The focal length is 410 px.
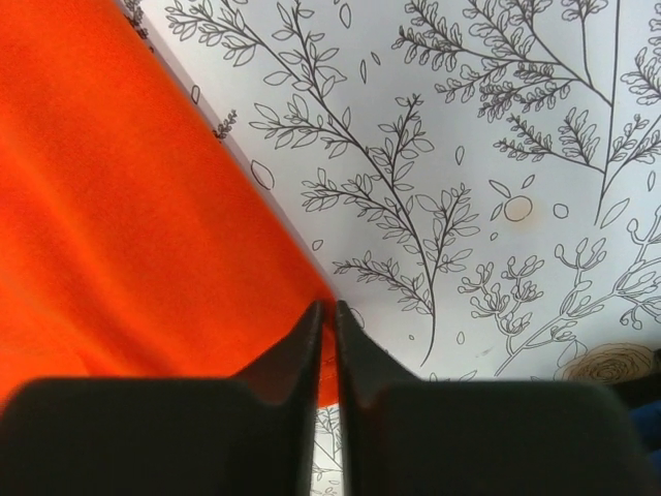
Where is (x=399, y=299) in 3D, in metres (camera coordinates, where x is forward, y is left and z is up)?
(0.153, -0.026, -0.017)

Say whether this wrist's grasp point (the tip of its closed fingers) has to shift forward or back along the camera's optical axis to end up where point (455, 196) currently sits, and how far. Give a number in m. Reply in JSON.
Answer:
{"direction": "back", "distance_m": 0.021}

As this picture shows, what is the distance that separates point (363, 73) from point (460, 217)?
55 millimetres

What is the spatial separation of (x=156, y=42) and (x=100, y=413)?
10.6 centimetres

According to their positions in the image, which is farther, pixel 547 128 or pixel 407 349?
pixel 407 349

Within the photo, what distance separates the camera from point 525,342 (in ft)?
0.53

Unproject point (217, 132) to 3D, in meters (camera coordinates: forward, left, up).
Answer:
(0.120, 0.034, 0.036)

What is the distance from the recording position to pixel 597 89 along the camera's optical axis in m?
0.11

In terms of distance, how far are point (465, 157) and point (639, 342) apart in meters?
0.11

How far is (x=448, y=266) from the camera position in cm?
14.4

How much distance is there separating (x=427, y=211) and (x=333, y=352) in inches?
2.67

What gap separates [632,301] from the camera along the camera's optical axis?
0.15m

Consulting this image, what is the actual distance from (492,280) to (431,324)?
29mm

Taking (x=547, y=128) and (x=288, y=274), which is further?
(x=288, y=274)

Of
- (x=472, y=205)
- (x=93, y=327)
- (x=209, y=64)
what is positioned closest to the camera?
(x=209, y=64)

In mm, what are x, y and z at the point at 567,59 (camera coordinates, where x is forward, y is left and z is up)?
(105, -62, 51)

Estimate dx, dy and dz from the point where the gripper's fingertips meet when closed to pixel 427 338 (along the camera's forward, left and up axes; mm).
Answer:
(14, -40, -15)

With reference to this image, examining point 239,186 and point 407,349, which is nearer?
point 239,186

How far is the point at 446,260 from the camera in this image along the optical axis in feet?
0.47

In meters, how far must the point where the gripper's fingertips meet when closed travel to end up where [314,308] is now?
0.01

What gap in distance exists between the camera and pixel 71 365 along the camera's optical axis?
17.5 centimetres

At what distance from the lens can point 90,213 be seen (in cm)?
13.0

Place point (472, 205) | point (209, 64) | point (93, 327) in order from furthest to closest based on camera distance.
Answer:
1. point (93, 327)
2. point (472, 205)
3. point (209, 64)

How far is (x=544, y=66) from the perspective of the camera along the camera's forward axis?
0.349 ft

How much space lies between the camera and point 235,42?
0.350ft

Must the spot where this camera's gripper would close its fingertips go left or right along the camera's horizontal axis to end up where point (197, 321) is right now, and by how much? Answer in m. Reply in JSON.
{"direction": "left", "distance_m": 0.050}

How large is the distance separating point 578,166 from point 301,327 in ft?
0.32
